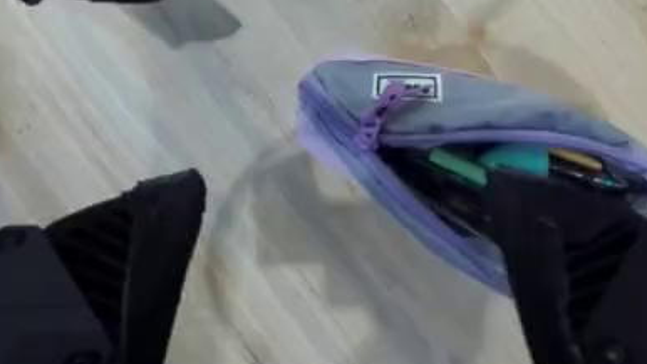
The spot at (81, 126) sits 0.420 m from the camera.
The spot at (201, 32) sits 0.405 m from the camera.
The spot at (91, 170) sits 0.424 m from the camera.
The spot at (460, 225) sits 0.352 m from the camera.
The spot at (253, 124) sits 0.411 m from the camera.
The spot at (124, 114) sits 0.417 m from the camera.
The distance separating the spot at (201, 32) and the spot at (91, 170) is roughly 0.121 m.
